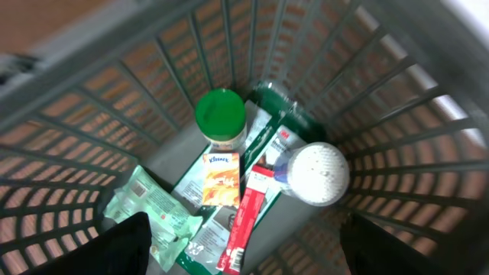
- the red packet forward separation from the jaw tips along the gripper's pointing direction: 24 centimetres.
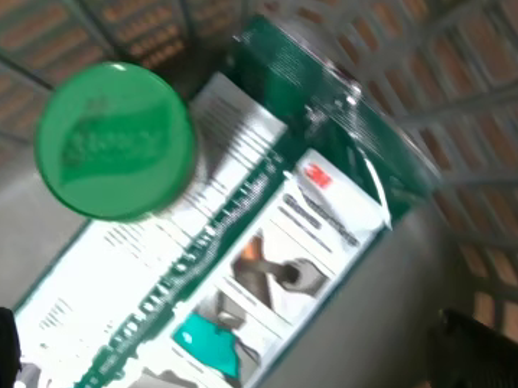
- the green-lidded jar forward separation from the jaw tips along the gripper's pointing direction: 11 centimetres.
